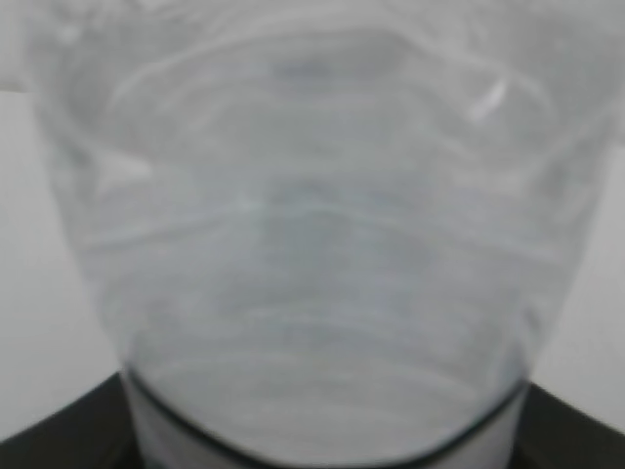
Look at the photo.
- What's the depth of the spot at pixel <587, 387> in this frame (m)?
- 0.185 metres
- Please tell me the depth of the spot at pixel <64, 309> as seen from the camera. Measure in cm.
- 21.9 centimetres
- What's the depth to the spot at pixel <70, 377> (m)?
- 0.191 metres
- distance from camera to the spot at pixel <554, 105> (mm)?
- 314 millimetres
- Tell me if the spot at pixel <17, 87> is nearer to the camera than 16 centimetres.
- no
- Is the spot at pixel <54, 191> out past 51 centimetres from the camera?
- no
